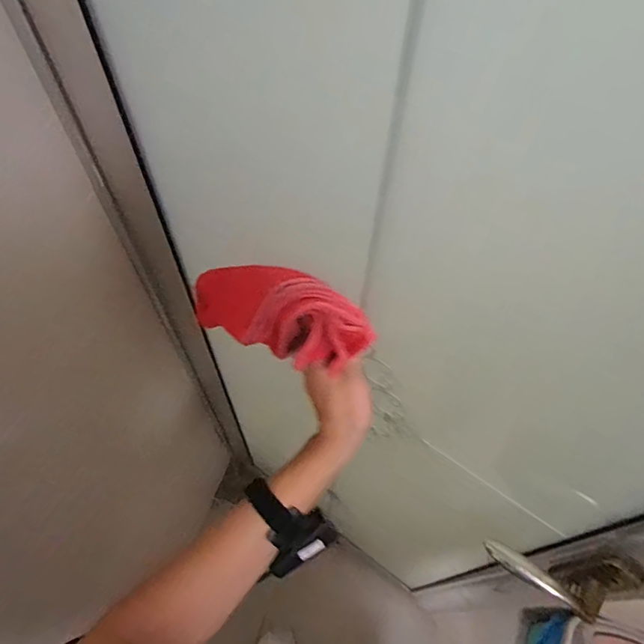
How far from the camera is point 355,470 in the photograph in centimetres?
137.9

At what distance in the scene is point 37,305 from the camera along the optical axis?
24.06 inches

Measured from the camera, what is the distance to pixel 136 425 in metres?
0.86

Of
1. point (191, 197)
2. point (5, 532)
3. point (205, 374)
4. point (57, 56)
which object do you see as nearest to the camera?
point (57, 56)

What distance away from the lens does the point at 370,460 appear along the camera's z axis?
137.7cm

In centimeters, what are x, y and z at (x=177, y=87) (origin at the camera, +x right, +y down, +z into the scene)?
(-14.5, -23.7, 47.7)

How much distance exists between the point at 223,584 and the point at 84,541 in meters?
0.62

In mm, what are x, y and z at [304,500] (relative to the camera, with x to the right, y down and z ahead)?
(-16, 162, 430)

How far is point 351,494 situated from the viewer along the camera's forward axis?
4.537 ft

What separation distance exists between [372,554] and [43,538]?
2.906ft

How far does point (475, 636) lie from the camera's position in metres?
1.27

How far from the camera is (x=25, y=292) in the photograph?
0.58 metres

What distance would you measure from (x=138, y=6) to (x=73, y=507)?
30.54 inches

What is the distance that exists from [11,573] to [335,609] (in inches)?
33.71

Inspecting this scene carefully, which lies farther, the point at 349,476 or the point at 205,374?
the point at 349,476

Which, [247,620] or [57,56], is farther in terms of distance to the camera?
[247,620]

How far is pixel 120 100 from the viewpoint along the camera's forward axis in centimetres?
43.7

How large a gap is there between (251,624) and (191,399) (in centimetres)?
71.4

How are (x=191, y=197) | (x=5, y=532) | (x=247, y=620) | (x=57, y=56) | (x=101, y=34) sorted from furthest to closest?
1. (x=247, y=620)
2. (x=5, y=532)
3. (x=191, y=197)
4. (x=57, y=56)
5. (x=101, y=34)

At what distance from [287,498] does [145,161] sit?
1.210 ft

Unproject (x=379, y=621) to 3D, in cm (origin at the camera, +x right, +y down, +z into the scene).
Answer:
(15.9, 82.8, 131.2)

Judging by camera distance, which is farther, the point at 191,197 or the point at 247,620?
the point at 247,620

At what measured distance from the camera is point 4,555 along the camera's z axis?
30.03 inches
